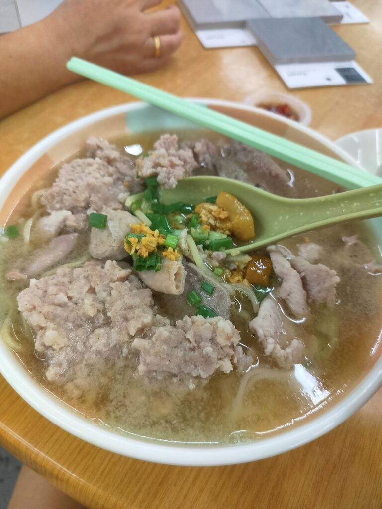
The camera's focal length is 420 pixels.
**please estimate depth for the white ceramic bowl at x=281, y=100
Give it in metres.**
The white ceramic bowl at x=281, y=100 is at a depth of 0.34 m.

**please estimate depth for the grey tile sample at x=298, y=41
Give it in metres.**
The grey tile sample at x=298, y=41 is at a depth of 0.38 m.

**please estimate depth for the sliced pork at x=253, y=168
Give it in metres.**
The sliced pork at x=253, y=168 is at a depth of 0.26 m.

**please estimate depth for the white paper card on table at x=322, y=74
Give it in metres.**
The white paper card on table at x=322, y=74 is at a depth of 0.37 m.

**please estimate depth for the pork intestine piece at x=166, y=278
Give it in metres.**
The pork intestine piece at x=166, y=278 is at a depth of 0.21 m.

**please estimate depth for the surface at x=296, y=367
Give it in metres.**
The surface at x=296, y=367 is at a depth of 0.20 m.

